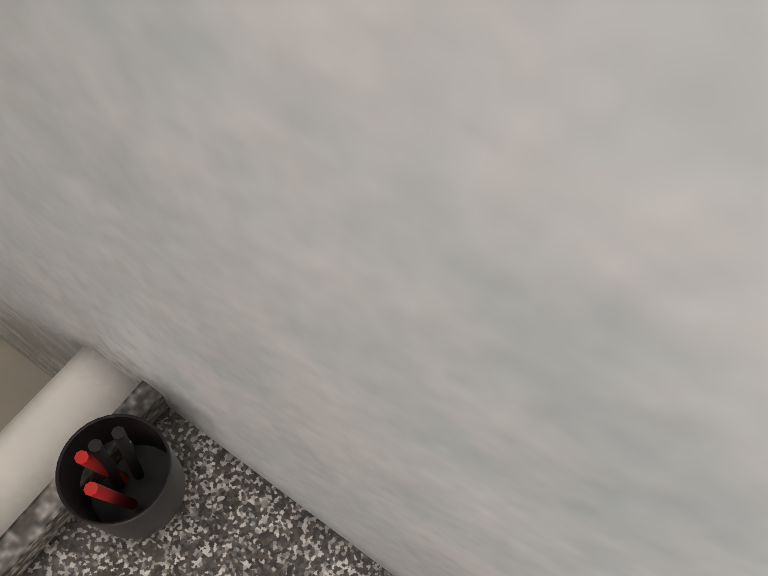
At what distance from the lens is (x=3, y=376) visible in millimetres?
1684

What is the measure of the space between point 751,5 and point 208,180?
0.20m

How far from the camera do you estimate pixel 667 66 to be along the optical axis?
12.1cm

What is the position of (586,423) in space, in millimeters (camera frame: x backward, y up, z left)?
(-238, -45, -68)

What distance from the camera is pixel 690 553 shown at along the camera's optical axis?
268 mm

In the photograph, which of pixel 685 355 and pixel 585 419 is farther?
pixel 585 419

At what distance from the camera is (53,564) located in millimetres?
743

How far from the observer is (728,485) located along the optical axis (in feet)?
0.70

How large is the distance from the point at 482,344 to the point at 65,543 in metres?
0.68

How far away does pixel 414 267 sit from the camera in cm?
22.7

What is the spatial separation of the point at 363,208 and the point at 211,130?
62 millimetres

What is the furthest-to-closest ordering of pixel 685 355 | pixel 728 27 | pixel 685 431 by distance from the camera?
pixel 685 431, pixel 685 355, pixel 728 27

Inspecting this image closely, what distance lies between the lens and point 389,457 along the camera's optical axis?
1.376ft

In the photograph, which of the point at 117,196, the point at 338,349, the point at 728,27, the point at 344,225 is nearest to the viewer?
the point at 728,27

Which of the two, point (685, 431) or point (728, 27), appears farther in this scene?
point (685, 431)

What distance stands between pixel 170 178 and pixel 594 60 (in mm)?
205

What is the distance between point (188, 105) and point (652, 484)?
20.1 centimetres

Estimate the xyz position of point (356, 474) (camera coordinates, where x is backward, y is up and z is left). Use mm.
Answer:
(-507, -133, 20)

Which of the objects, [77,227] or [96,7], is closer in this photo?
[96,7]

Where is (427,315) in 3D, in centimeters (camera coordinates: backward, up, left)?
(-24.7, -1.0, -1.5)

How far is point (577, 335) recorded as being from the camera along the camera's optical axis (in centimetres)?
20.1

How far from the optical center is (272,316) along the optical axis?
349 mm
